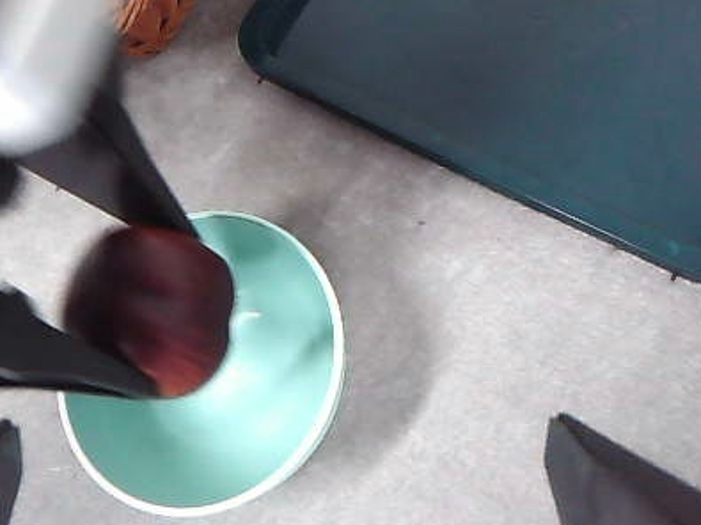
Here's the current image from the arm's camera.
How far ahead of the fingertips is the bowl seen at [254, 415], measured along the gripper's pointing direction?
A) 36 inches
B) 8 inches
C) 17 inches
B) 8 inches
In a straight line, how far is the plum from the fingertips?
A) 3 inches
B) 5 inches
B) 5 inches
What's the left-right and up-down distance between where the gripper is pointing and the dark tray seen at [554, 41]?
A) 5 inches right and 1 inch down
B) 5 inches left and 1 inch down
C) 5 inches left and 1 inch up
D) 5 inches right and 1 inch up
D) 5 inches right and 1 inch up
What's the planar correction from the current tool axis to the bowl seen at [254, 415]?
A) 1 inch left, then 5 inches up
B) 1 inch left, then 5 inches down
B) 1 inch left, then 5 inches down
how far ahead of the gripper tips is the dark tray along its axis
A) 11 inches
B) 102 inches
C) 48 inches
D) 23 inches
A) 11 inches
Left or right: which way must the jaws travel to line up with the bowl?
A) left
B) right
A) left
